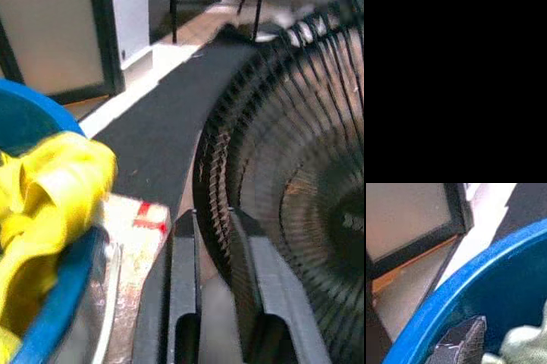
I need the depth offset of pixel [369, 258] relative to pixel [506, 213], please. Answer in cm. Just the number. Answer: -19.5
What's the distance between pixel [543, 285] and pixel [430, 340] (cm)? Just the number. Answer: 9.3
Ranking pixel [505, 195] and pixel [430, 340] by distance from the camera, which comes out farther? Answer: pixel [505, 195]
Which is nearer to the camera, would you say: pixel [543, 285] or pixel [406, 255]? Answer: pixel [543, 285]
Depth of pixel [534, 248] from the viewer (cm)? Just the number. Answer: 21.7
